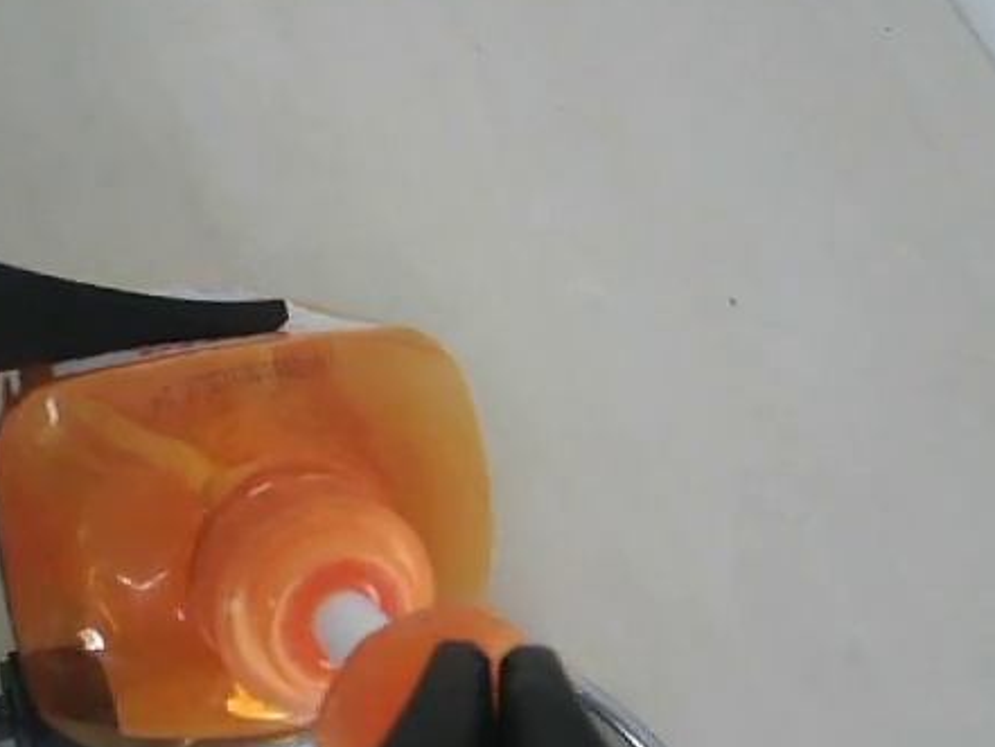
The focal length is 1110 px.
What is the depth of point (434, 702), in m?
0.101
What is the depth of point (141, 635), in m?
0.217
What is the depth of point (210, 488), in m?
0.216
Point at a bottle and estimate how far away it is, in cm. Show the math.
Position in the image: (190, 497)
Edge pixels: (7, 591), (487, 474)
Size in the image = √((487 - 7)² + (591 - 474)²) = 494 px
Real size ≈ 9.7 cm
Distance from the camera = focal length × real size / size in the image = 1110 × 9.7 / 494 = 21.8 cm
